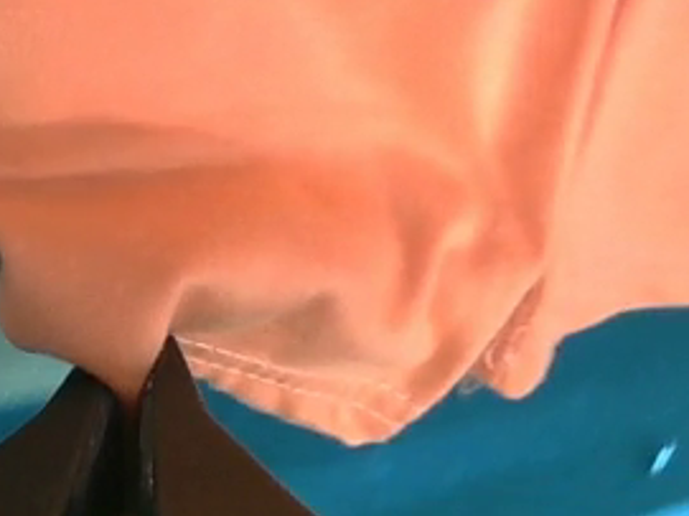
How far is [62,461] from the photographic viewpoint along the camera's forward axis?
3.60 inches

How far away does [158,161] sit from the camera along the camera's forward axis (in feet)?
0.476

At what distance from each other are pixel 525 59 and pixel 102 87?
8.0 centimetres

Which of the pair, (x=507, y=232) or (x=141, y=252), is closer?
(x=141, y=252)

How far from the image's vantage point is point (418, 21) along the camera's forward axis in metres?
0.158

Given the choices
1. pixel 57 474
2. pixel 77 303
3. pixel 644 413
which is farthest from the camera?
pixel 644 413

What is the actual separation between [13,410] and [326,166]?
71 millimetres

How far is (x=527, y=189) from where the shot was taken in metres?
0.193

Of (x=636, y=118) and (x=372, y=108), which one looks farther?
(x=636, y=118)

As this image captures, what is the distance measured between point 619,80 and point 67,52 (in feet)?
0.367

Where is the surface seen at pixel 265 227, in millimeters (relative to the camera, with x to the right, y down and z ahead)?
(-12, -5, 155)

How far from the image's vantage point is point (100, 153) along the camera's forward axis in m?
0.137

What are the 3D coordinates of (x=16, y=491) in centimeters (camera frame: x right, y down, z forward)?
(-2.8, 2.0, 8.4)

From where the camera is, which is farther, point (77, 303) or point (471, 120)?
point (471, 120)

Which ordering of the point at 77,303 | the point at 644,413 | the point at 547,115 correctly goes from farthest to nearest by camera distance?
the point at 644,413
the point at 547,115
the point at 77,303

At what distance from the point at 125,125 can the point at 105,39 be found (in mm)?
14

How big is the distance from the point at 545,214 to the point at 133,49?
95 millimetres

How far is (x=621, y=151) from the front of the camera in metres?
0.208

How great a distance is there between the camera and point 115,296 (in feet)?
0.440

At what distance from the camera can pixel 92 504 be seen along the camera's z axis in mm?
87

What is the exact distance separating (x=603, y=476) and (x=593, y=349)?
0.077 m

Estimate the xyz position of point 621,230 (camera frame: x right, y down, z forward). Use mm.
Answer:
(57, -6, 222)

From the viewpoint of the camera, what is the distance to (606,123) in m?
0.200
